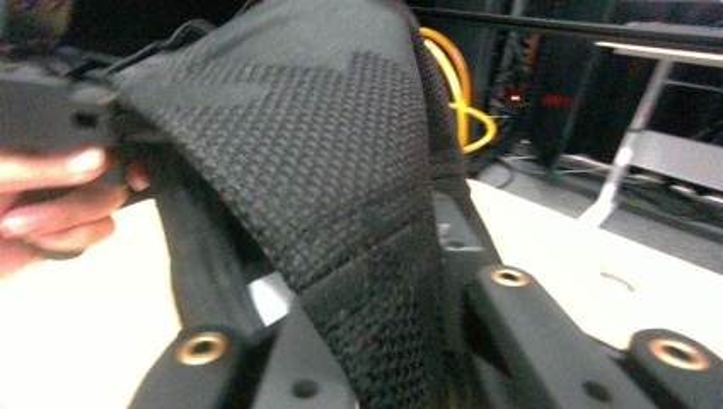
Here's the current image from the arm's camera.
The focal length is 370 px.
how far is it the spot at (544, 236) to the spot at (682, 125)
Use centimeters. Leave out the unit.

155.0

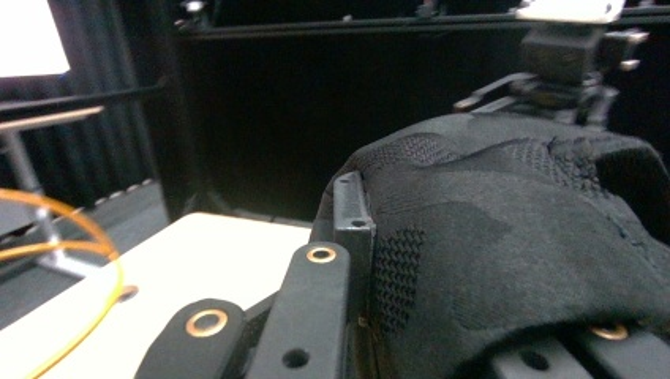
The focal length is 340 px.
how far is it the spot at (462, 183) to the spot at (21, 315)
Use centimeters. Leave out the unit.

184.7

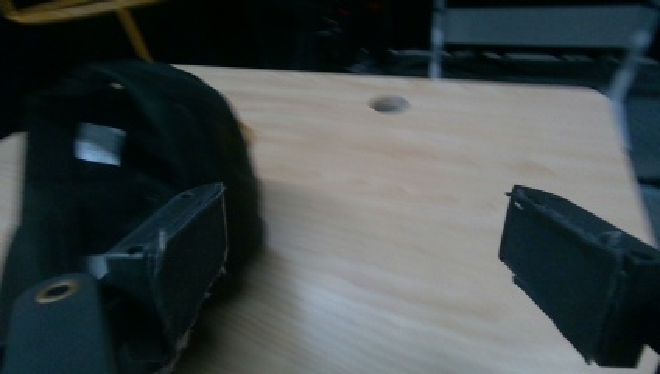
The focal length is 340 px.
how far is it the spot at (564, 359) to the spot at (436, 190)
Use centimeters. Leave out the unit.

15.9

